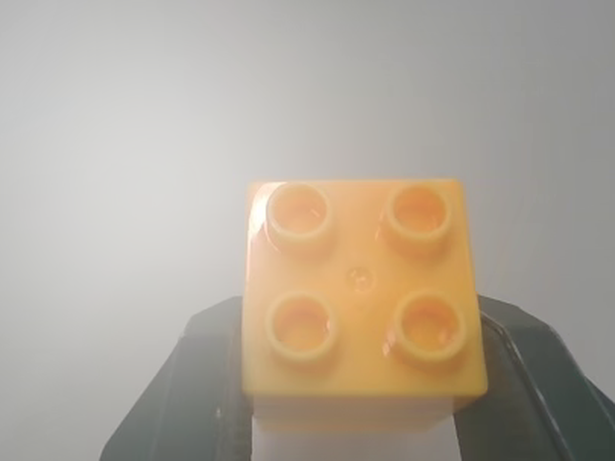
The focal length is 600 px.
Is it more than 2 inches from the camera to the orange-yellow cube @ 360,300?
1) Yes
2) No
1) Yes
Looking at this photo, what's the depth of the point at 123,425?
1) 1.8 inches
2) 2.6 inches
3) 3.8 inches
2) 2.6 inches
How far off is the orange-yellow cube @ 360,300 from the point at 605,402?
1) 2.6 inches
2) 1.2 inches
2) 1.2 inches
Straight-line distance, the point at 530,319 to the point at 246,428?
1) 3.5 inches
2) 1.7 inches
2) 1.7 inches
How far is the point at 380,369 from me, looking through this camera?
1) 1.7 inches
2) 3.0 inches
2) 3.0 inches
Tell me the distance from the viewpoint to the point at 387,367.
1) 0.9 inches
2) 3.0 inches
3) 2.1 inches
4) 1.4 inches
2) 3.0 inches
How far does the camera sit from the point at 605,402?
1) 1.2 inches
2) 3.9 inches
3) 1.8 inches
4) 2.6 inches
4) 2.6 inches
